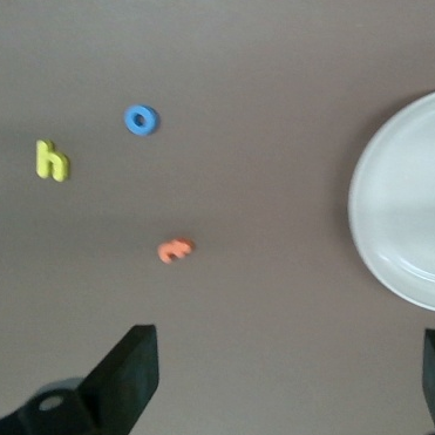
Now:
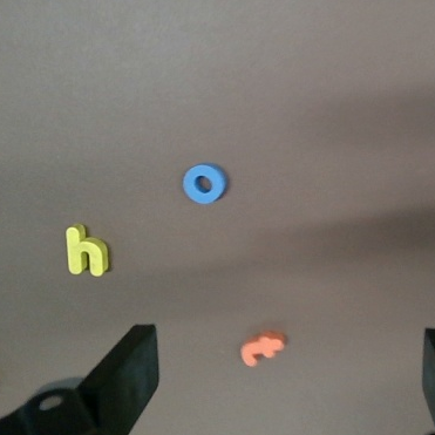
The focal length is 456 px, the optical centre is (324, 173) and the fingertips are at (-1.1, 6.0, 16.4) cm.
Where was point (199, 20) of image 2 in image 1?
[145, 0]
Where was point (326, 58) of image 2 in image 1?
[234, 36]
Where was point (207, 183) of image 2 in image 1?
[143, 120]
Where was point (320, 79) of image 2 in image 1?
[229, 52]
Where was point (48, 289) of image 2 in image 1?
[21, 187]
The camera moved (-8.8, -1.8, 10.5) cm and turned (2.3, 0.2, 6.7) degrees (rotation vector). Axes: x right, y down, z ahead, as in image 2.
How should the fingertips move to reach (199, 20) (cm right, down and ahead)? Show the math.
Match in image 1: (145, 0)
Lens distortion: small
Corrected for the turn = (145, 0) rotated by (-2.3, -0.2, -6.7) degrees = (128, 42)
Parallax in x = 128 - 199 = -71 px
Pixels from centre = 128 - 324 = -196 px
Depth = (focal length × move right - pixels from centre × move ahead) / parallax = (456 × (-8.8) - (-196) × 10.5) / (-71) = (-4012.8 - (-2058)) / (-71) = -1954.8 / (-71) = 27.5 cm
Right of the camera = (x - centre x) × depth / focal length = (199 - 324) × 27.5 / 456 = -7.5 cm
Down from the camera = (y - centre y) × depth / focal length = (20 - 173) × 27.5 / 456 = -9.2 cm
Offset = (right, down, depth) - fingertips = (-7.5, -9.2, 27.5) - (-1.1, 6.0, 16.4) = (-6.4, -15.2, 11.1) cm
Between the fingers? no
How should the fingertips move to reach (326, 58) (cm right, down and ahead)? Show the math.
Match in image 1: (234, 36)
Lens distortion: small
Corrected for the turn = (234, 36) rotated by (-2.3, -0.2, -6.7) degrees = (219, 67)
Parallax in x = 219 - 326 = -107 px
Pixels from centre = 219 - 324 = -105 px
Depth = (focal length × move right - pixels from centre × move ahead) / parallax = (456 × (-8.8) - (-105) × 10.5) / (-107) = (-4012.8 - (-1102.5)) / (-107) = -2910.3 / (-107) = 27.2 cm
Right of the camera = (x - centre x) × depth / focal length = (326 - 324) × 27.2 / 456 = 0.1 cm
Down from the camera = (y - centre y) × depth / focal length = (58 - 173) × 27.2 / 456 = -6.9 cm
Offset = (right, down, depth) - fingertips = (0.1, -6.9, 27.2) - (-1.1, 6.0, 16.4) = (1.2, -12.9, 10.8) cm
Between the fingers? no
